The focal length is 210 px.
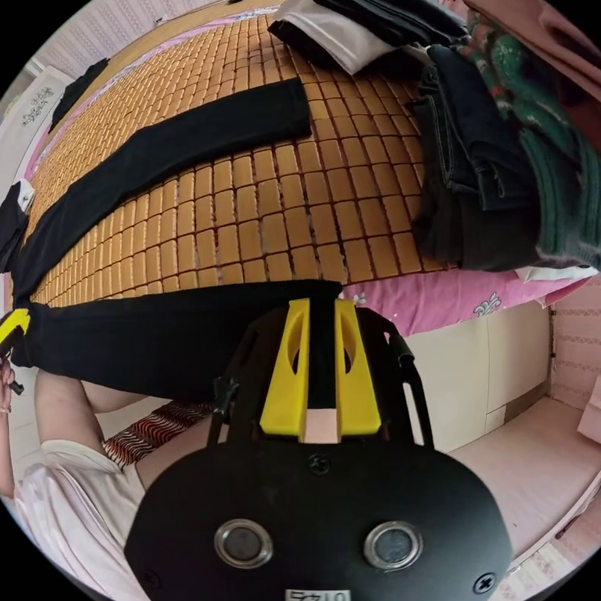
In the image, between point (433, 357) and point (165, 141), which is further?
point (433, 357)

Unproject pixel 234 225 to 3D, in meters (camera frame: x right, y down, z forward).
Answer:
(-0.065, -0.072, 0.191)

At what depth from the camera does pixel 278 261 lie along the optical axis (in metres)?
0.184

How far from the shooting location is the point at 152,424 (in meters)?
0.378

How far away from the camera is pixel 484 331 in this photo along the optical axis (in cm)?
63.0

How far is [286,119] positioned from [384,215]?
0.496ft

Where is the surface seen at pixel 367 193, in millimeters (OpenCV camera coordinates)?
(61, -101, 176)

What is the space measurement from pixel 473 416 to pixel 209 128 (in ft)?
3.903

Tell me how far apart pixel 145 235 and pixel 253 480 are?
0.262 m

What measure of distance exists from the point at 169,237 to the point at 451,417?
1035 mm

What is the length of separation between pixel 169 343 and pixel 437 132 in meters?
0.330

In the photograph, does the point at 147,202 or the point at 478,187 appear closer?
the point at 478,187

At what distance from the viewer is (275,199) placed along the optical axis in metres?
0.186

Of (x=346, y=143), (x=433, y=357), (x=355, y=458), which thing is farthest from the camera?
(x=433, y=357)

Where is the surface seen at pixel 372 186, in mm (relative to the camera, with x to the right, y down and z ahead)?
(66, -110, 176)

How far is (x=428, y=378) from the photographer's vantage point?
2.170 feet

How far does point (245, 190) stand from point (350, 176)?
10.4 cm

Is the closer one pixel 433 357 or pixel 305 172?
pixel 305 172

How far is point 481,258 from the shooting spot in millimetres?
130

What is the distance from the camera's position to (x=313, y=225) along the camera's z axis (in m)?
0.181

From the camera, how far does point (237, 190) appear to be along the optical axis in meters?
0.191

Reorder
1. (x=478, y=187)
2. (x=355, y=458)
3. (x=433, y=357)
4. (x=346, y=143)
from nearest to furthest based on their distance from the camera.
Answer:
(x=355, y=458), (x=478, y=187), (x=346, y=143), (x=433, y=357)

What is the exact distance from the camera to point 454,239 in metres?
0.140
